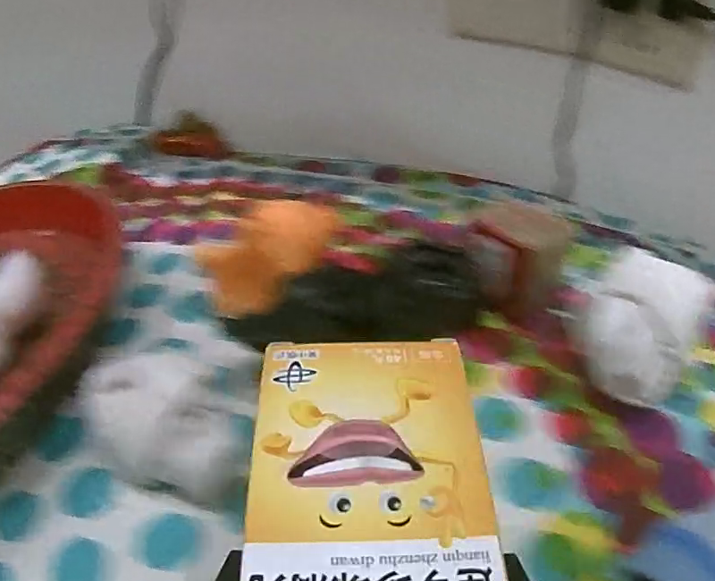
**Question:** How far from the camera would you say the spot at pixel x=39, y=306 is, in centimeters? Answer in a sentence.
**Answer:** The range from the camera to the spot at pixel x=39, y=306 is 26.7 cm.

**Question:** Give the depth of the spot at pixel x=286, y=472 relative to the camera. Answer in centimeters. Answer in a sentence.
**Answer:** The camera sees the spot at pixel x=286, y=472 at a depth of 10.7 cm.

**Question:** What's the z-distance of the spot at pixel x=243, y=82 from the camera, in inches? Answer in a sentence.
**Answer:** From the lens, the spot at pixel x=243, y=82 is about 17.6 in away.

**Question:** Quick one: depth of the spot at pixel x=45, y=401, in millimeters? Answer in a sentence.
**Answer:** The z-distance from the camera to the spot at pixel x=45, y=401 is 199 mm.

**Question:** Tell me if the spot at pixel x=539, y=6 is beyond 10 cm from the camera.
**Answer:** yep

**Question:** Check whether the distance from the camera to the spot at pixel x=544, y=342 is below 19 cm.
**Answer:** nope

